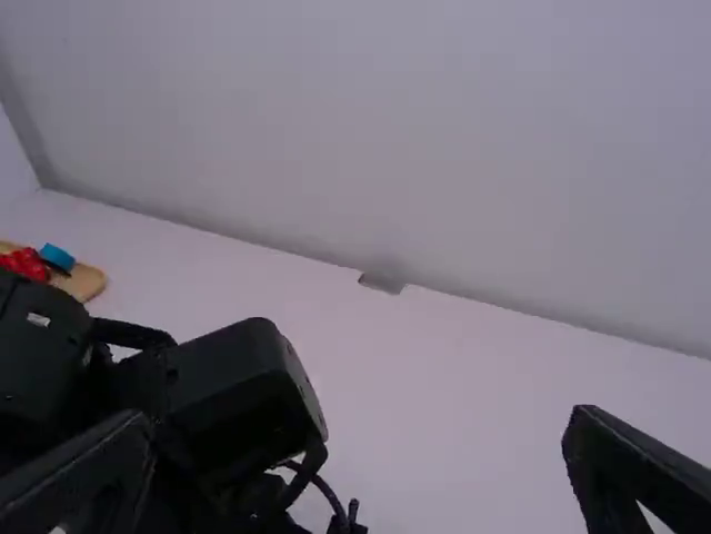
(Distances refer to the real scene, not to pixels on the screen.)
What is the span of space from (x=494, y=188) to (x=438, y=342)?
0.658 ft

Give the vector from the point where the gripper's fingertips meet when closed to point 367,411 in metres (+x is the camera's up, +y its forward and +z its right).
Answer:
(-0.110, 0.361, 0.010)

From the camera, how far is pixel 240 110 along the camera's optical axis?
62.1 centimetres

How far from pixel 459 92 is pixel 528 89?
7.4cm

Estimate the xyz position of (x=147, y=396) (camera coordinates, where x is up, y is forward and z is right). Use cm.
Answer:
(-5.1, 17.8, -8.6)

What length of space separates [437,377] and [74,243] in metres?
0.624

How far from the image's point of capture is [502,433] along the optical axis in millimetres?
434

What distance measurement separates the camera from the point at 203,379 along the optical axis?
0.177 metres

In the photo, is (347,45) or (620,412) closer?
(620,412)

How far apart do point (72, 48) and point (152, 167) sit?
209 mm

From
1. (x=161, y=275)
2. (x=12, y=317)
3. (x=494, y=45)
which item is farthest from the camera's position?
(x=161, y=275)

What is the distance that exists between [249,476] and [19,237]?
768 mm

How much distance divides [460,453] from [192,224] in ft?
1.992

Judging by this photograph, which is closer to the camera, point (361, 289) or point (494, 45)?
point (494, 45)

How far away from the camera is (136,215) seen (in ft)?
2.607

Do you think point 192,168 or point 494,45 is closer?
point 494,45

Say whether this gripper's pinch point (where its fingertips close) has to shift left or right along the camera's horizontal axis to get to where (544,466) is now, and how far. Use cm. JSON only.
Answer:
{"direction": "right", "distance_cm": 17.5}

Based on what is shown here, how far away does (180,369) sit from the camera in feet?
0.605

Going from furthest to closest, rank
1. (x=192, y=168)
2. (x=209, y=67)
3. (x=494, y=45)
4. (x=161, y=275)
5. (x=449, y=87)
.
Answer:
(x=192, y=168)
(x=161, y=275)
(x=209, y=67)
(x=449, y=87)
(x=494, y=45)

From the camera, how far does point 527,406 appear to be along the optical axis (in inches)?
18.11

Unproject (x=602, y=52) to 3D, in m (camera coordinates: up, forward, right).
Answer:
(0.213, 0.420, 0.239)

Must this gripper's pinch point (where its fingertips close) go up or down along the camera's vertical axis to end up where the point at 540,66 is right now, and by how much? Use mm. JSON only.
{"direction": "up", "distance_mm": 248}

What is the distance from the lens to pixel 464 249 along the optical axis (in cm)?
59.6

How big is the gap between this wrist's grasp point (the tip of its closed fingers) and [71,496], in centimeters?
5.3

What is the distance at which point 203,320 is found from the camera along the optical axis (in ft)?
1.861

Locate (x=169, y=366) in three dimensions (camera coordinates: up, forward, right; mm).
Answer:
(-41, 188, -81)

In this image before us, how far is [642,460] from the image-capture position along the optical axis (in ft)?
0.228
